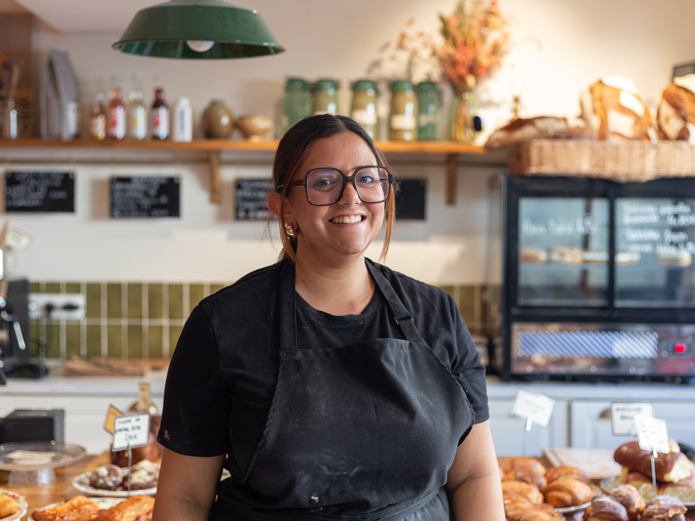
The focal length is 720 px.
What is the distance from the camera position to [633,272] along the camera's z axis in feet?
11.7

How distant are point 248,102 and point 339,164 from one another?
2.67m

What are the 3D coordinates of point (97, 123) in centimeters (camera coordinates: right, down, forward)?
(-125, -69, 357)

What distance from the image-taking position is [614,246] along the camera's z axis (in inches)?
135

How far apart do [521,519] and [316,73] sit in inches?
109

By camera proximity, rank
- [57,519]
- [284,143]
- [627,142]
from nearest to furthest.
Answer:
[284,143]
[57,519]
[627,142]

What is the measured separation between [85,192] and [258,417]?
2968 millimetres

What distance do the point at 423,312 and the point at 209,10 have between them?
0.90m

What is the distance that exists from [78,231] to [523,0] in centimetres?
266

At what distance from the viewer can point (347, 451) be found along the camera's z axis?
3.86ft

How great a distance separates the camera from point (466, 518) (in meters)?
1.35

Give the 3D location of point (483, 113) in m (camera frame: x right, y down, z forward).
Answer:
(0.72, -0.78, 3.81)

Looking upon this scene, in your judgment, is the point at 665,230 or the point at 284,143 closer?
the point at 284,143

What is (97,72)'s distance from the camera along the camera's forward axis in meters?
3.74

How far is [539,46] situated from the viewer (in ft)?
12.5

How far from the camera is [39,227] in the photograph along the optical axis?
3810 millimetres

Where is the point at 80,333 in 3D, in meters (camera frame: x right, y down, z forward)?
(-1.43, 0.39, 3.82)

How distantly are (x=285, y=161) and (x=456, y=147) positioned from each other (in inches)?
94.4

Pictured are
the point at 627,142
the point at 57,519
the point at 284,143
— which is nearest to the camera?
the point at 284,143

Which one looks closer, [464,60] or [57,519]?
[57,519]

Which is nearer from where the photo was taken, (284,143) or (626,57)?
(284,143)

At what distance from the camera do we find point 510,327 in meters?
3.40

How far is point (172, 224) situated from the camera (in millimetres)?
3824
